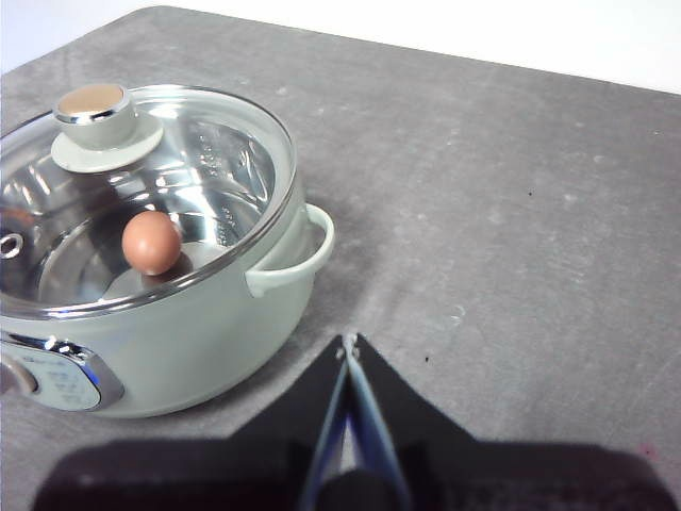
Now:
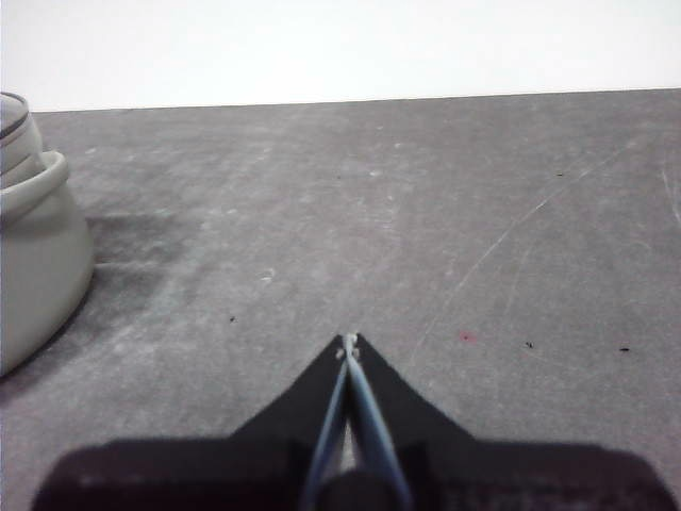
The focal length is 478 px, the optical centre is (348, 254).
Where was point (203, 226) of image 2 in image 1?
[396, 230]
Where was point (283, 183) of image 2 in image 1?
[472, 189]
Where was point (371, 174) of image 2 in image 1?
[566, 197]
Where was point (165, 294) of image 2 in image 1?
[367, 309]
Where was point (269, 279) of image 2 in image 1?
[459, 319]
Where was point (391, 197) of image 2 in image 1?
[586, 239]
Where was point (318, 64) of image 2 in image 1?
[524, 23]
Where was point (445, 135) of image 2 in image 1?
[654, 156]
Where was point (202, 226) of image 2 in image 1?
[395, 230]
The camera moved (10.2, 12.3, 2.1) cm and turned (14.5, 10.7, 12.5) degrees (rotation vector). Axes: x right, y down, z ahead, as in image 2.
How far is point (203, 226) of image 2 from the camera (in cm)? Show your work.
Same point in image 1: (396, 230)
Lens distortion: small
Without the rotation = (396, 230) rotated by (-14.5, -10.7, -12.5) degrees = (314, 351)
Parallax in y = 351 − 226 = 125 px
Pixels from centre = 351 − 254 = 97 px
Depth = (focal length × move down − pixels from centre × move ahead) ÷ parallax = (478 × 12.3 − 97 × 2.1) ÷ 125 = (5879.4 − 203.7) ÷ 125 = 5675.7 ÷ 125 = 45.4 cm
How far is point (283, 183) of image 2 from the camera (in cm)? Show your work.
Same point in image 1: (472, 189)
Lens distortion: small
Without the rotation = (472, 189) rotated by (-14.5, -10.7, -12.5) degrees = (376, 295)
Parallax in y = 295 − 183 = 112 px
Pixels from centre = 295 − 254 = 41 px
Depth = (focal length × move down − pixels from centre × move ahead) ÷ parallax = (478 × 12.3 − 41 × 2.1) ÷ 112 = (5879.4 − 86.1) ÷ 112 = 5793.3 ÷ 112 = 51.7 cm
